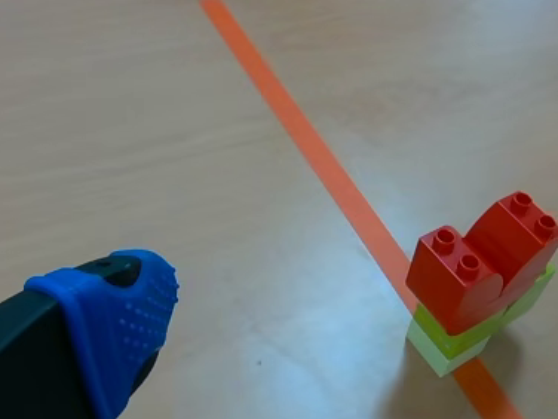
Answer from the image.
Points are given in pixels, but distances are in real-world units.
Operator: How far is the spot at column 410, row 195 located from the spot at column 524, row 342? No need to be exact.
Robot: 120 millimetres
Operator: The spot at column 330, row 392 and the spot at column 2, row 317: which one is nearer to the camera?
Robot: the spot at column 2, row 317
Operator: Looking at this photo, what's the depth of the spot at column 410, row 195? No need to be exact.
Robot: 376 millimetres
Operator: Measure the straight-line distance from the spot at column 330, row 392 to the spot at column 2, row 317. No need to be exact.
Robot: 230 millimetres
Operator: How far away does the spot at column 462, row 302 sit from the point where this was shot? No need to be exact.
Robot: 236 millimetres
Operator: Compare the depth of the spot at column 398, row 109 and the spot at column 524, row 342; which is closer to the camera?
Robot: the spot at column 524, row 342
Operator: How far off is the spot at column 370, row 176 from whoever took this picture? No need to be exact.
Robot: 387 millimetres
